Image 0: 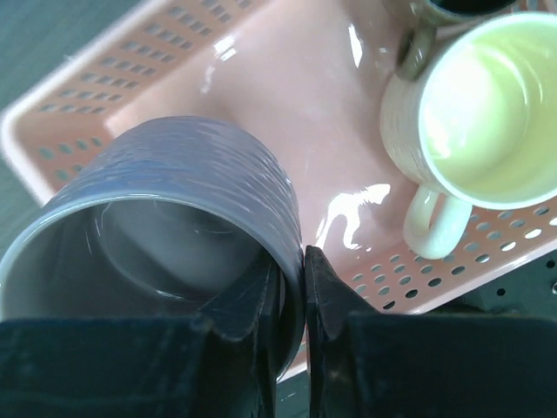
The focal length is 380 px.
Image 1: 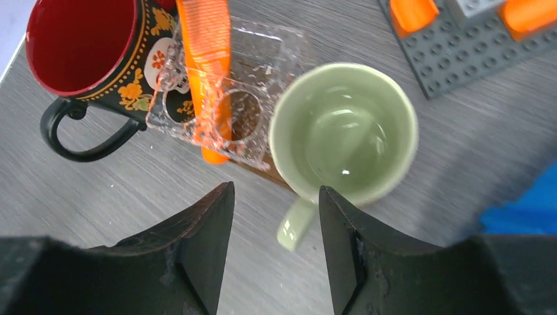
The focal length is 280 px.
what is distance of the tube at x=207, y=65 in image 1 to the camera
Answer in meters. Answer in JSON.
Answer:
{"estimate_m": 0.205}
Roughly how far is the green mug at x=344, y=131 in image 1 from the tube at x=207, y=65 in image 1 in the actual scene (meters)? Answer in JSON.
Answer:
{"estimate_m": 0.129}
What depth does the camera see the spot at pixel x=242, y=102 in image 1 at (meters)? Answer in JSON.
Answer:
{"estimate_m": 0.200}
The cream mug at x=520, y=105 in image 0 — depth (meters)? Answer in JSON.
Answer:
{"estimate_m": 0.239}
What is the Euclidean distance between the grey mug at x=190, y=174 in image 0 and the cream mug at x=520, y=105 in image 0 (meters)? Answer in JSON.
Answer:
{"estimate_m": 0.233}
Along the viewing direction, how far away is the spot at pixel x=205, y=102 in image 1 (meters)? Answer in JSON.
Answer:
{"estimate_m": 0.208}
